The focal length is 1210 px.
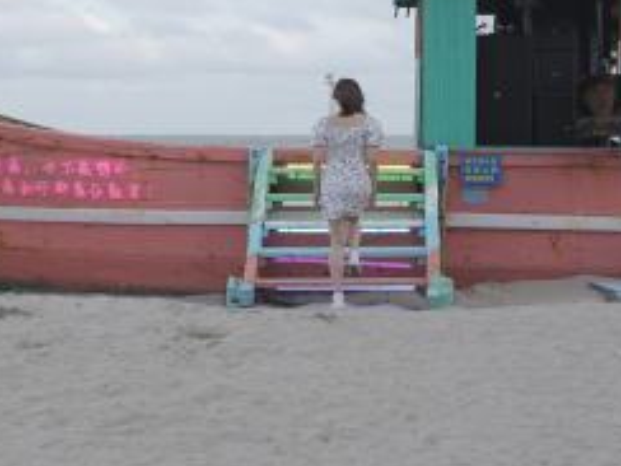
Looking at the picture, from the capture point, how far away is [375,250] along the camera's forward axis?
8.92 m

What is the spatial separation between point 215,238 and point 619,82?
11.2 ft

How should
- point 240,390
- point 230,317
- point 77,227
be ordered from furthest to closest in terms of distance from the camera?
point 77,227 > point 230,317 > point 240,390

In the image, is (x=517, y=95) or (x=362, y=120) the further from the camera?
(x=517, y=95)

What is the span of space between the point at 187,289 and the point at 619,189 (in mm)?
3469

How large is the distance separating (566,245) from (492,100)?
1.99 meters

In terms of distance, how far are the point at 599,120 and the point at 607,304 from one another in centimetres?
192

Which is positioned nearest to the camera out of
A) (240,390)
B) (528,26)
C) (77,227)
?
(240,390)

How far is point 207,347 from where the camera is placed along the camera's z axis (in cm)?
703

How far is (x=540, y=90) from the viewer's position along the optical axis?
10.9 meters

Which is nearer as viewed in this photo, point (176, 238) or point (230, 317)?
point (230, 317)

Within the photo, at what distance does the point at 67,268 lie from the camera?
30.9ft

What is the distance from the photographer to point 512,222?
31.1ft

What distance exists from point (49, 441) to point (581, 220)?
5.28m

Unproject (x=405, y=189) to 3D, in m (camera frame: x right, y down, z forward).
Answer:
(0.77, -0.35, 9.81)

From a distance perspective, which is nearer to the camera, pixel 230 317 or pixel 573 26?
pixel 230 317

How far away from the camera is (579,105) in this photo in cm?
1052

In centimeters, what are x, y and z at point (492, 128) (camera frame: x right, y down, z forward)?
(166, -95, 1102)

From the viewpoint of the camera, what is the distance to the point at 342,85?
8.71 metres

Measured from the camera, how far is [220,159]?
30.8ft

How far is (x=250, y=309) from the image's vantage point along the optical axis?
27.7 ft

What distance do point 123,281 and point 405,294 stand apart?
2.20 m

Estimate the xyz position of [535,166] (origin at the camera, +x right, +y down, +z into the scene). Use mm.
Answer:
(1753, -516, 9407)
